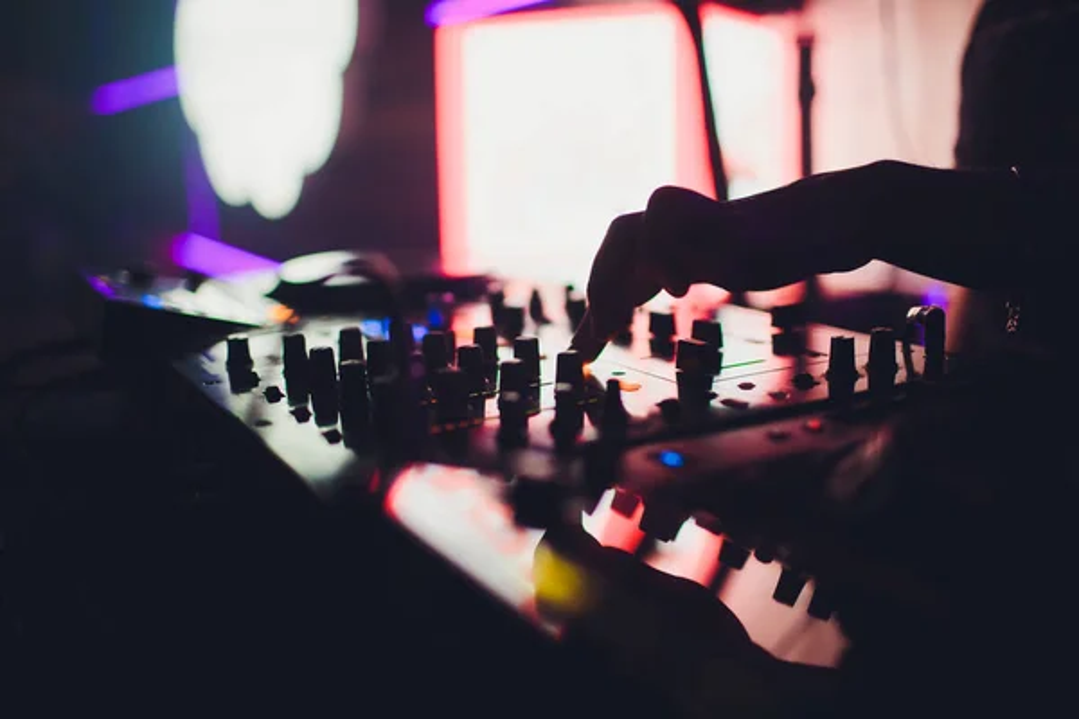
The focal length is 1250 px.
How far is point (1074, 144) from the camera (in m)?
0.848
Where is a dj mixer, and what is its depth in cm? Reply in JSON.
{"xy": [590, 437], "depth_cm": 59.3}
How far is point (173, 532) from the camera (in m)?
0.637
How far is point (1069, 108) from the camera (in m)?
0.848
